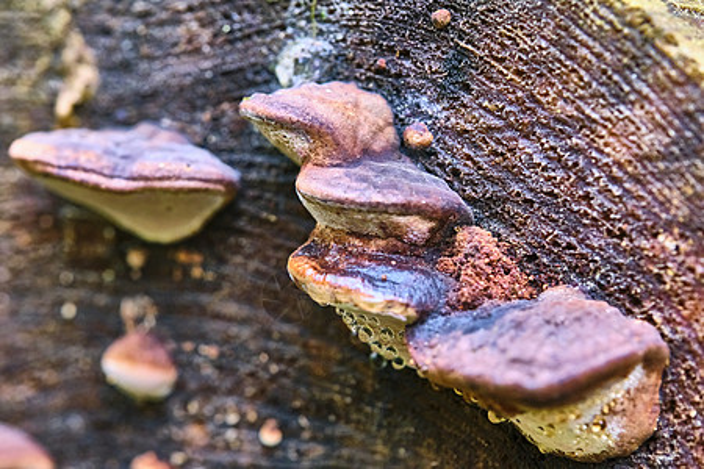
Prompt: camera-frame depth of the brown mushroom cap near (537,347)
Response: 19.3cm.

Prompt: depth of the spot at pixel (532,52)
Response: 23.2cm.

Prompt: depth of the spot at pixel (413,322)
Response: 21.7cm.

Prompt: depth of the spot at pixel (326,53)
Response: 26.9cm.

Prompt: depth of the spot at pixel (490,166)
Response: 24.2cm.

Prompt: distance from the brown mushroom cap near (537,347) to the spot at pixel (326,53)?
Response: 12.7cm.

